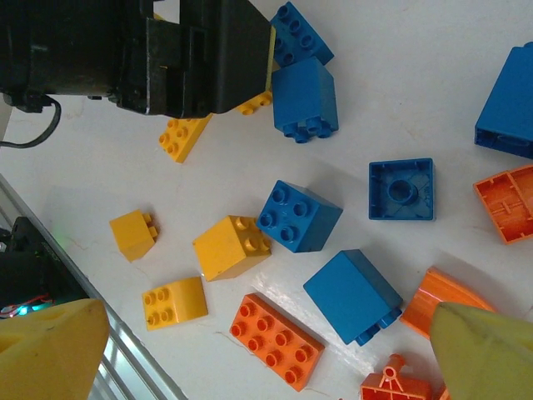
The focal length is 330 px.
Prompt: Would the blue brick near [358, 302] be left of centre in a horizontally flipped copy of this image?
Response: yes

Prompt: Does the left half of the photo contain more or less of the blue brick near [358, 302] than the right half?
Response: less

